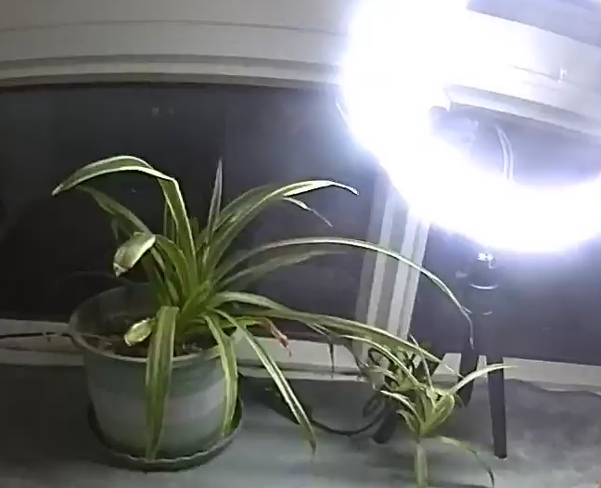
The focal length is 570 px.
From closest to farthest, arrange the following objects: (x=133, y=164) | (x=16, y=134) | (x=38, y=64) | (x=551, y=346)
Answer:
(x=133, y=164), (x=38, y=64), (x=16, y=134), (x=551, y=346)

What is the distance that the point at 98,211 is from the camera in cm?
61.9

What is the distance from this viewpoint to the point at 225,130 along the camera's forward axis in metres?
0.592

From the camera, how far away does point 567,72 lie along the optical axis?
0.508 meters

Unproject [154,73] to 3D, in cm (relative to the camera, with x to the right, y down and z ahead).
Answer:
(-14.1, -17.2, 53.5)

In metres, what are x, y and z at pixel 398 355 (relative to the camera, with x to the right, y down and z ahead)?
(0.085, 0.095, 0.481)

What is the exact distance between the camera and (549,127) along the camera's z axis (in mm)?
551

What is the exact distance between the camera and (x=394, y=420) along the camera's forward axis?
20.71 inches

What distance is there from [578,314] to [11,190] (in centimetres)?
70.9

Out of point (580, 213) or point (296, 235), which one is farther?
point (296, 235)

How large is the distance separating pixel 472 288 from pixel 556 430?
0.228 m

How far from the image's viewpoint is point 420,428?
1.524 ft

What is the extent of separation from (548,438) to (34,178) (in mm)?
644

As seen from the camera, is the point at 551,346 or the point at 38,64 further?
the point at 551,346

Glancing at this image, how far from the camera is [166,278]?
46.0cm

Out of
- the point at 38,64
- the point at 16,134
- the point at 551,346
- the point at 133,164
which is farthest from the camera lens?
the point at 551,346

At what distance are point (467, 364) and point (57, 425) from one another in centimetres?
39.8

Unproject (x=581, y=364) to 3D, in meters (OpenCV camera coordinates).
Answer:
(0.376, 0.146, 0.685)

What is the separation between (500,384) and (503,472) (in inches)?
3.45

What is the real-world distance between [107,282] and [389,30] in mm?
436

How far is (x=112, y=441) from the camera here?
46.4 centimetres

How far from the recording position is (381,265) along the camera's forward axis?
0.601 metres

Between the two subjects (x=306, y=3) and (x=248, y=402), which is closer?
(x=306, y=3)
